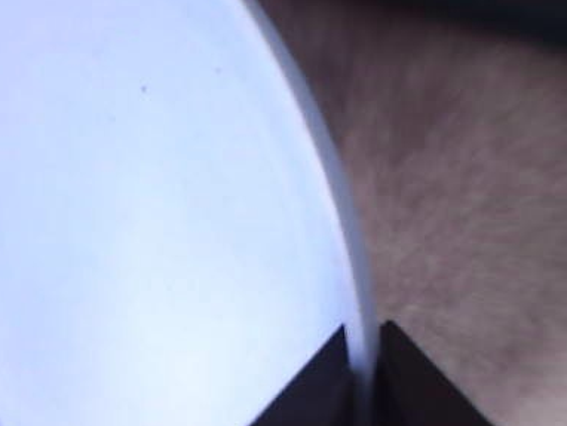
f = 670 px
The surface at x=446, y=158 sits 0.199 m from the camera.
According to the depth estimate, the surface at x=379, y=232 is 0.210 m from the camera.
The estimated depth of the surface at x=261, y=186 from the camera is 0.140 m.
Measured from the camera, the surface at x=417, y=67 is 0.202 m away.
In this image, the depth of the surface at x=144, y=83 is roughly 0.156 m.
